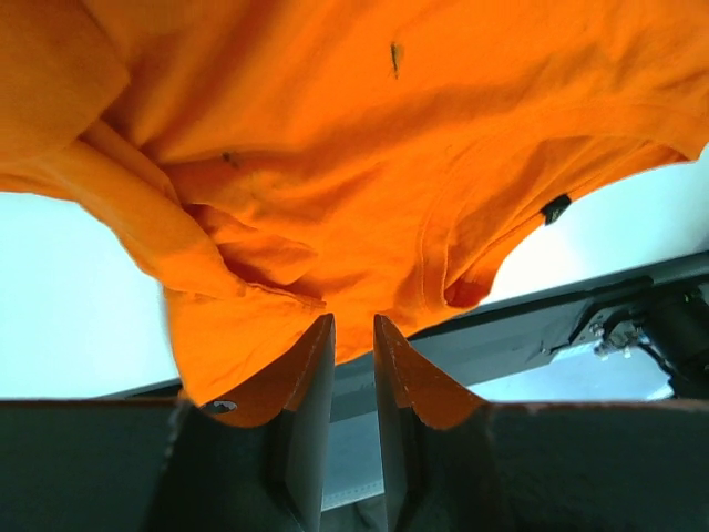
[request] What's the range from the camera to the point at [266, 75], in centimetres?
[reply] The camera is 15.5 cm from the point at [266, 75].
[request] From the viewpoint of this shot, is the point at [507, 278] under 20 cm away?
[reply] no
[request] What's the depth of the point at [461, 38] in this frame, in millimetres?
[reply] Estimated at 168 mm.
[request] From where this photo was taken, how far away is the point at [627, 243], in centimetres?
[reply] Its depth is about 33.9 cm.
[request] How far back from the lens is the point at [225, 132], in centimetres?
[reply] Roughly 16.8 cm.
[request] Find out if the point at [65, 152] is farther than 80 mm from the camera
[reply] yes
